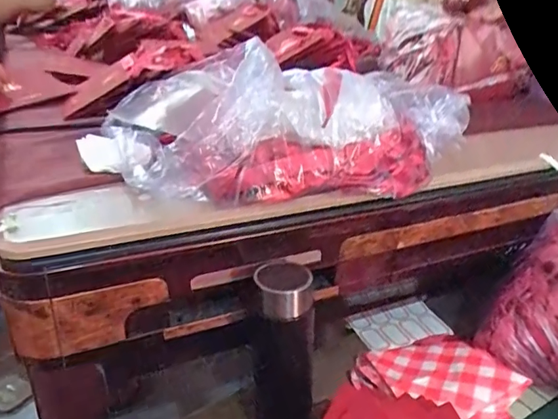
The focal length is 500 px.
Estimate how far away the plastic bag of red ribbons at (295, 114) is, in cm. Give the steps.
Edges: (75, 141), (460, 138)
Actual size ≈ 41.6 cm
Apparent size = √((460 - 75)² + (141 - 138)²) = 385 px
Distance = focal length · actual size / apparent size = 500 · 41.6 / 385 = 54.0 cm
